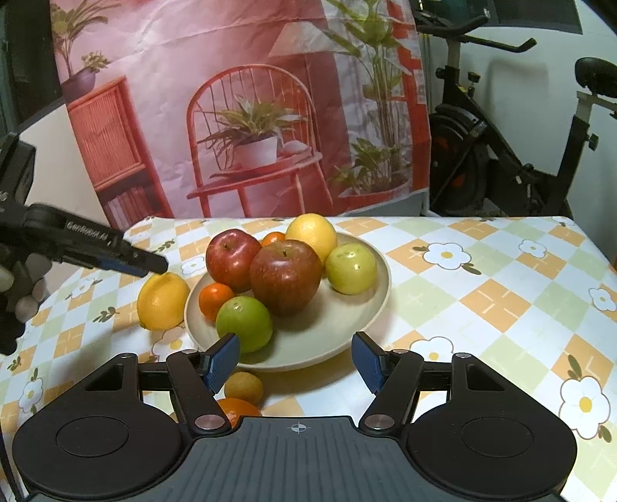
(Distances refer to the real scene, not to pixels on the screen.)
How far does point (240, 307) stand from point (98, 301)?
0.959ft

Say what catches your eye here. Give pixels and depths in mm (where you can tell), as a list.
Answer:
- shallow cream ceramic plate (327, 328): 240 mm
- checked floral tablecloth (482, 293): 231 mm
- orange fruit (237, 409)

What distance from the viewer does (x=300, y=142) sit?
87.9 centimetres

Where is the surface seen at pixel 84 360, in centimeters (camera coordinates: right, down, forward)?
(-24.9, 10.6, 25.9)

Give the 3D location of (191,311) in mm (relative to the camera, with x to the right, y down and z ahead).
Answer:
(-100, 40, 264)

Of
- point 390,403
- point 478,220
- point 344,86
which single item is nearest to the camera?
point 390,403

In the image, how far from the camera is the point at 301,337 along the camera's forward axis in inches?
9.33

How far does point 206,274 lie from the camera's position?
309 millimetres

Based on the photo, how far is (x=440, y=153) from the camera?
1071mm

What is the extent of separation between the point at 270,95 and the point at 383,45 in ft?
1.59

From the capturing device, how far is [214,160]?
0.81 meters

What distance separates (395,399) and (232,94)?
2.913ft

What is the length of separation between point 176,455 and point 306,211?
998mm

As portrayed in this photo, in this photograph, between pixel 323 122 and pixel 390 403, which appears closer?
pixel 390 403

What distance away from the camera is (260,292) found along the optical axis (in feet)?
0.79

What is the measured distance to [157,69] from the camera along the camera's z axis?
60.4cm

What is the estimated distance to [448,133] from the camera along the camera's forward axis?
3.220 feet

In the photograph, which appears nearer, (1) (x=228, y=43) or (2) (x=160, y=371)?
(2) (x=160, y=371)
